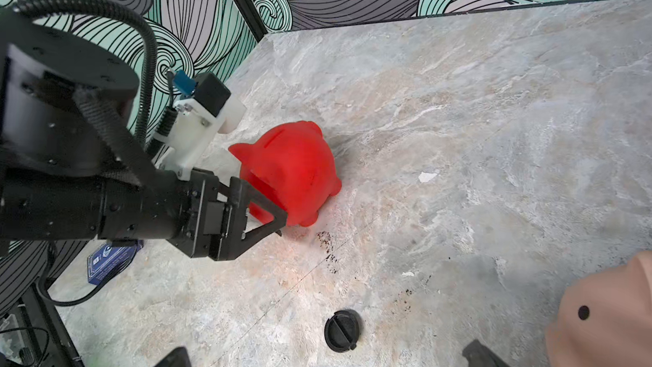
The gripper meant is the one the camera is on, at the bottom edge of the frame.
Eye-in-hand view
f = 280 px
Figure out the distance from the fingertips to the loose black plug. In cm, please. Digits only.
19.3

